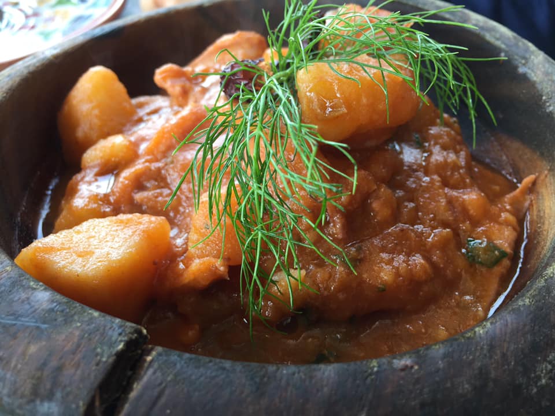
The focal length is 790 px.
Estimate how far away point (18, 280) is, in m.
0.175
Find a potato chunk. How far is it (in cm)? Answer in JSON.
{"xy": [103, 262], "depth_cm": 19.6}
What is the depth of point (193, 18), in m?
0.280
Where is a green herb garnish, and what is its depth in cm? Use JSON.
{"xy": [483, 252], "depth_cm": 21.3}
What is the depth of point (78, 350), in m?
0.162
